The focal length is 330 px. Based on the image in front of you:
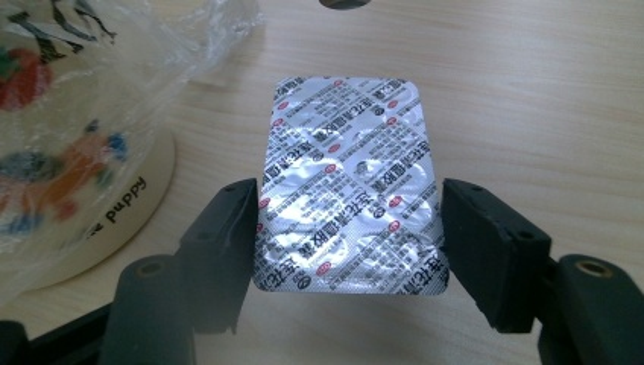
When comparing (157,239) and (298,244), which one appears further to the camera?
(157,239)

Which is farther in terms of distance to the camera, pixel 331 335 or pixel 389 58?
pixel 389 58

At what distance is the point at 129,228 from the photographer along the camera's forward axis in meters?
0.169

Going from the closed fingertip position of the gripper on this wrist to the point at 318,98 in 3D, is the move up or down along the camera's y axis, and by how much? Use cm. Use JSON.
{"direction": "up", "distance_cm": 3.5}

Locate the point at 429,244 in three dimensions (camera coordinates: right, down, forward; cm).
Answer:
(2.7, 1.6, 8.3)

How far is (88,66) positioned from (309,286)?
11.3 cm

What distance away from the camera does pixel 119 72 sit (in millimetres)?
133

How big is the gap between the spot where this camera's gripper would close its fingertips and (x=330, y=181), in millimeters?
23

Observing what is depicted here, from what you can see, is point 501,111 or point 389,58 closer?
point 501,111

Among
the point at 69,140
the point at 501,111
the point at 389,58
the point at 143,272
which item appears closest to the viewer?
the point at 143,272

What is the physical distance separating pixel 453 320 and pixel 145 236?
156mm

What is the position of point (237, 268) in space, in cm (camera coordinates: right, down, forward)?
(-1.9, 2.0, 7.6)

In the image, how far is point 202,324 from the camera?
0.069 m

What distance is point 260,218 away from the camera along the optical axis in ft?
0.286

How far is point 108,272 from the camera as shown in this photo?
0.539ft

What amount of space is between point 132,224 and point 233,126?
8.2 cm

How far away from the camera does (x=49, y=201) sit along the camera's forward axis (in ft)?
0.420

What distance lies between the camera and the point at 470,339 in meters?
0.133

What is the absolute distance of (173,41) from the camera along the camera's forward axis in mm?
187

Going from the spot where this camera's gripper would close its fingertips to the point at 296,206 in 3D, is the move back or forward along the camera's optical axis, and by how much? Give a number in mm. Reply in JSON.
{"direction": "back", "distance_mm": 24}

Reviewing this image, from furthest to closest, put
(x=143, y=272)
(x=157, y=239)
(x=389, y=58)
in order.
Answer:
1. (x=389, y=58)
2. (x=157, y=239)
3. (x=143, y=272)

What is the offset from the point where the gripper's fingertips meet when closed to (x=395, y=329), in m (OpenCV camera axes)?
(0.022, 0.055, 0.025)

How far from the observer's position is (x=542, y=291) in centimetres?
6.6

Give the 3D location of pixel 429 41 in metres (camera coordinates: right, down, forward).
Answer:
(0.080, -0.104, 0.243)

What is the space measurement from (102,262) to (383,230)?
156mm

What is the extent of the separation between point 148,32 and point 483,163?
0.184 meters

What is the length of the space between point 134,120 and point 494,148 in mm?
186
